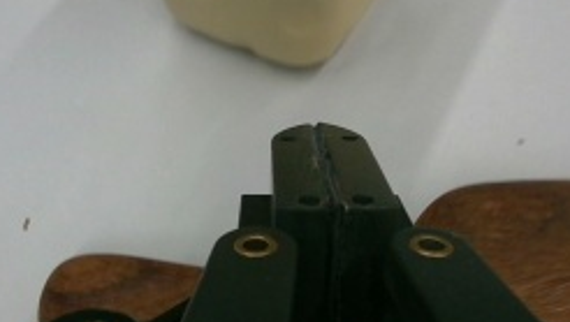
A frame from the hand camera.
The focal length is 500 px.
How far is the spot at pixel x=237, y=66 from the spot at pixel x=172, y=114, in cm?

~3.4 cm

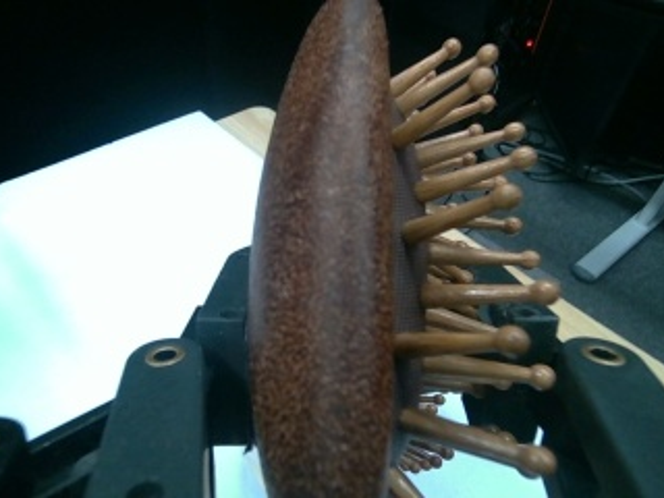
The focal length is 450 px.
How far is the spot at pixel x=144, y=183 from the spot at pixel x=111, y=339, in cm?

~19.9 cm

